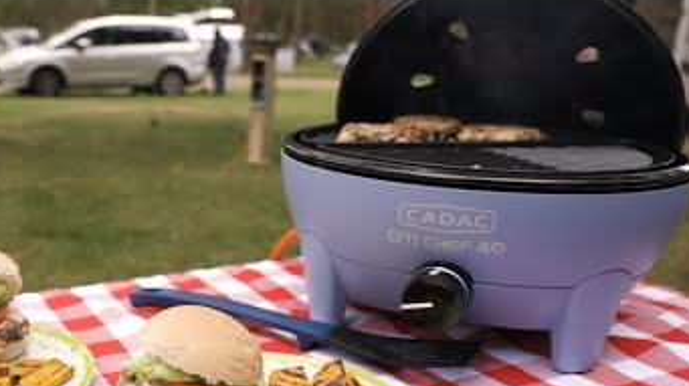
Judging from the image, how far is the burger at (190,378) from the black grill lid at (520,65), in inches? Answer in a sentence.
The actual distance between the burger at (190,378) and the black grill lid at (520,65) is close to 22.1 inches.

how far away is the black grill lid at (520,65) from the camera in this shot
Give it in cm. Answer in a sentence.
The distance between the lens and the black grill lid at (520,65) is 113.1 centimeters.

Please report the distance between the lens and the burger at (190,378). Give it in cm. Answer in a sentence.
The estimated depth of the burger at (190,378) from the camera is 82.1 centimeters.

